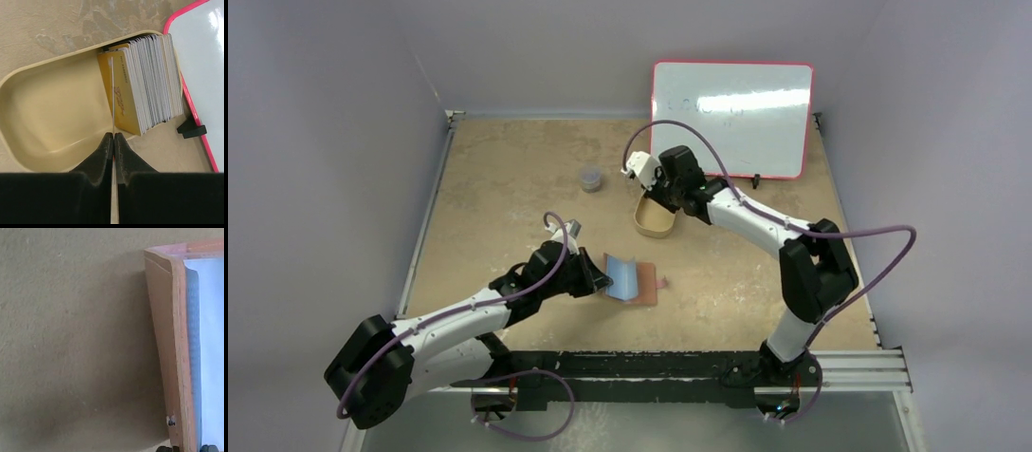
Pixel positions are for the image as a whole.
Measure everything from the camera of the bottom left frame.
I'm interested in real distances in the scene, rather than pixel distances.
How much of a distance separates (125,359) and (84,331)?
0.082 ft

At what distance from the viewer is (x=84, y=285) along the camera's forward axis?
0.195 m

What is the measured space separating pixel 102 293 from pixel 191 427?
93 millimetres

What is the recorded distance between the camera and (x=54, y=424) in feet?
0.632

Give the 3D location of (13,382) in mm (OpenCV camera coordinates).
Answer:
(-37, 17, 183)

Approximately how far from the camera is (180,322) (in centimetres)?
11.9

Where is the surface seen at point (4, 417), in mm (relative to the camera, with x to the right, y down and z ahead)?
(-41, 31, 182)

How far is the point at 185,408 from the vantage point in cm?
12.1

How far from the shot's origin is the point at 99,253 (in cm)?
19.8

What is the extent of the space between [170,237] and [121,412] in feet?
0.288

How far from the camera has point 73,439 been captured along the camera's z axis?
197 mm

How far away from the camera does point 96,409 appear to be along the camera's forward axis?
0.202 m

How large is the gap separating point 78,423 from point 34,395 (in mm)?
24

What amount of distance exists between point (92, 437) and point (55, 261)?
7.7 centimetres

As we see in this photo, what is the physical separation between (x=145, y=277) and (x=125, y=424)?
7.0cm

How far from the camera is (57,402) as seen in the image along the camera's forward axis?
0.193 metres

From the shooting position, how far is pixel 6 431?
183 mm

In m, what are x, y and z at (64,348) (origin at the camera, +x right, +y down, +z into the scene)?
(-0.019, 0.004, 0.192)
